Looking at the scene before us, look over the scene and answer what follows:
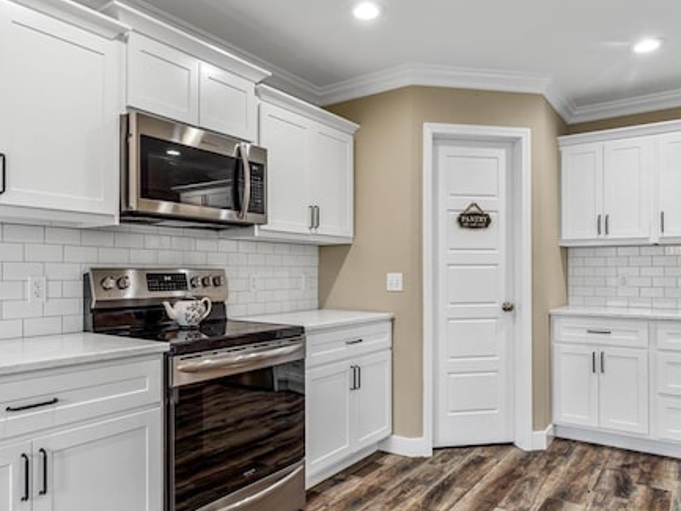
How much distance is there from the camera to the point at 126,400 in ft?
6.38

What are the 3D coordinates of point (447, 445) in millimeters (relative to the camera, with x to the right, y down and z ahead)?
(741, 1318, 3636)

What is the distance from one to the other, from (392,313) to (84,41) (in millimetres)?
2328

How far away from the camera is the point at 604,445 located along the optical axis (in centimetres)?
370

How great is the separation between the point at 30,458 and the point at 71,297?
3.04ft

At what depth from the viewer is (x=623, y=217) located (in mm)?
3913

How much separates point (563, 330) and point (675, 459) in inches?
41.9

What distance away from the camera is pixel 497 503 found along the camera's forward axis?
2.75 meters

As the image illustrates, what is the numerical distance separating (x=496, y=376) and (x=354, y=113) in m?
2.12

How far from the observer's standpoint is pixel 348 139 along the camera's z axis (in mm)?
3797

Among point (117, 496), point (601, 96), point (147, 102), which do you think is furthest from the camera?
point (601, 96)

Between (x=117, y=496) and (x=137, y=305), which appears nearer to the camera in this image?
(x=117, y=496)

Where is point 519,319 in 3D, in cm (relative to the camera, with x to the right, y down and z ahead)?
(125, 45, 370)

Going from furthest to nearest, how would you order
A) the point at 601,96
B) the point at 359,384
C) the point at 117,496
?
the point at 601,96 → the point at 359,384 → the point at 117,496

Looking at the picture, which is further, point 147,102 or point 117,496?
point 147,102

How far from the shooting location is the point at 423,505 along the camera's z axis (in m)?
2.75

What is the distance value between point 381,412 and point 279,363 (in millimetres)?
1208

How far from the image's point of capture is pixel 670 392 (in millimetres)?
3438

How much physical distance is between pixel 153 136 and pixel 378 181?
176cm

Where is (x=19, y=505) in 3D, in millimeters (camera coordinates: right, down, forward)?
(-998, 780, 1651)

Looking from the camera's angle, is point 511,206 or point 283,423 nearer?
point 283,423

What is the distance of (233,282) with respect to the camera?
3281 mm

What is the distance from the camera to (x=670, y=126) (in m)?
3.74
